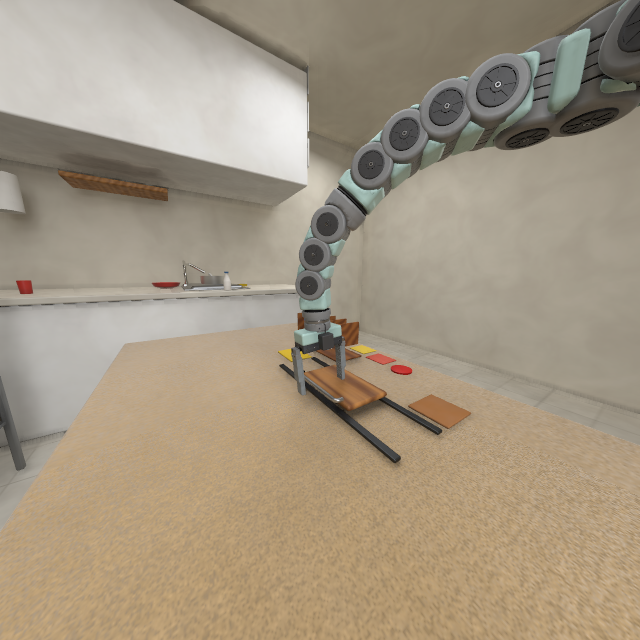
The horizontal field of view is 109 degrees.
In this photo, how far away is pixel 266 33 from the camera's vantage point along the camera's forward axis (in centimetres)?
188.2

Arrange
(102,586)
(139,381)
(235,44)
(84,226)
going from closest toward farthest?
1. (102,586)
2. (139,381)
3. (235,44)
4. (84,226)

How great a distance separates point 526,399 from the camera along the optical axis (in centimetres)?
194.0

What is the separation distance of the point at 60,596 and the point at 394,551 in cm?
35.0

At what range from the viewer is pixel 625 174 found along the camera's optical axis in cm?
168.1

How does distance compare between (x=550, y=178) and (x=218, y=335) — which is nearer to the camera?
(x=218, y=335)

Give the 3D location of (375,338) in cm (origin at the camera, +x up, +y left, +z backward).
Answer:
(-30.9, -92.8, -379.7)

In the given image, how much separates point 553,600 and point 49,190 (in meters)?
3.445

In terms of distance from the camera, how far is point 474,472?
37.4cm

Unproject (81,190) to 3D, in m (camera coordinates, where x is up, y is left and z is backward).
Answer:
(1.192, 2.195, -2.090)

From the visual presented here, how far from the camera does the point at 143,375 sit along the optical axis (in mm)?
729

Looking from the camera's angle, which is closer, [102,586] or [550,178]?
[102,586]

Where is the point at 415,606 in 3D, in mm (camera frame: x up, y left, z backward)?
(-280, -93, -222)

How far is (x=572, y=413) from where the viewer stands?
5.725 ft

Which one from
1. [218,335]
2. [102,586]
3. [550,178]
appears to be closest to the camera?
[102,586]

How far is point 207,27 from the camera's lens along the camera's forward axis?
173.1 cm

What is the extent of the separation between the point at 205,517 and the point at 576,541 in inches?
18.36

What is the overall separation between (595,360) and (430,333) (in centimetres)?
145.4

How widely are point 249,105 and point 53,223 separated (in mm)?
2035

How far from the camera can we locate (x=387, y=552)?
0.265m

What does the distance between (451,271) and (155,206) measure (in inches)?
134.91

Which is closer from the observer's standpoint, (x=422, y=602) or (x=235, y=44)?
(x=422, y=602)

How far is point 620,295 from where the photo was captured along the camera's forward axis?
1.755 m
